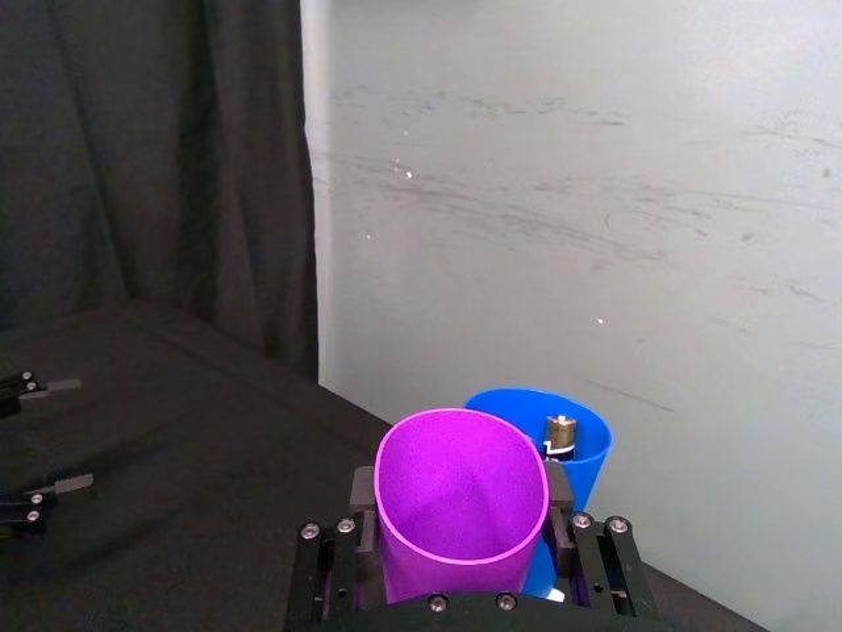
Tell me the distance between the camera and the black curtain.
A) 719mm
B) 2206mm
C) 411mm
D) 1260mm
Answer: A
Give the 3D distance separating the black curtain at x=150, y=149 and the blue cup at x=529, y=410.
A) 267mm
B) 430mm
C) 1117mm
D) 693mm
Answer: D
